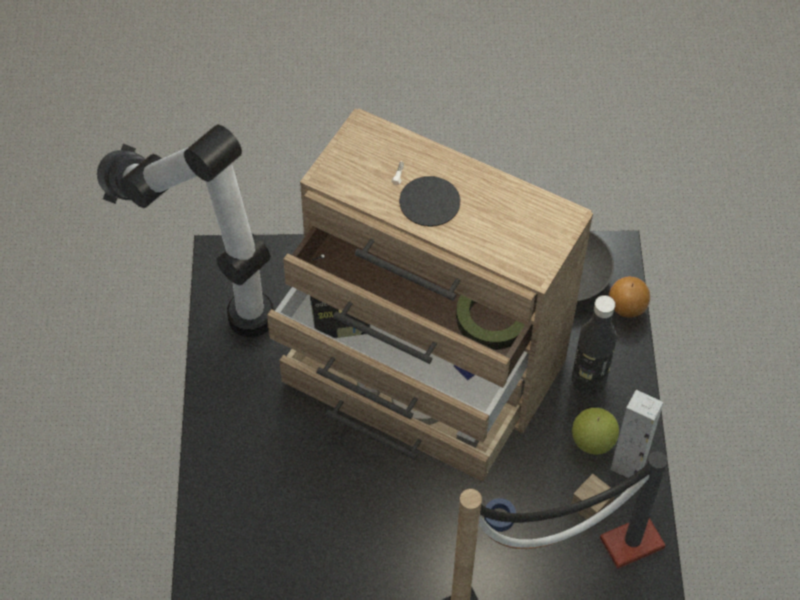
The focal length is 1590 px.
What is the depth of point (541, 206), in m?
2.363
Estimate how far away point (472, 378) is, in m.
2.480
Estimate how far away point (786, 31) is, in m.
4.279
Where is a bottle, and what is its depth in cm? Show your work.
Position in the image: (595, 349)
Opposite edges: (578, 341), (614, 348)
Span in pixels = √((614 − 578)² + (348 − 341)²) = 37 px
True span ≈ 5.9 cm
Distance from the camera = focal length × true span ÷ span in pixels = 1590 × 5.9 ÷ 37 = 253.5 cm
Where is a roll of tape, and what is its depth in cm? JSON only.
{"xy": [504, 506], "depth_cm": 254.1}
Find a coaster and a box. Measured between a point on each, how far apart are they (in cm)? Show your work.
Coaster: at (429, 201), depth ≈ 236.1 cm
Box: at (636, 434), depth ≈ 246.6 cm
Gap in the image plane ≈ 47.9 cm
Depth gap = 246.6 − 236.1 = 10.5 cm
Distance = √(gap in the image plane² + depth gap²) = √(47.9² + 10.5²) = 49.0 cm
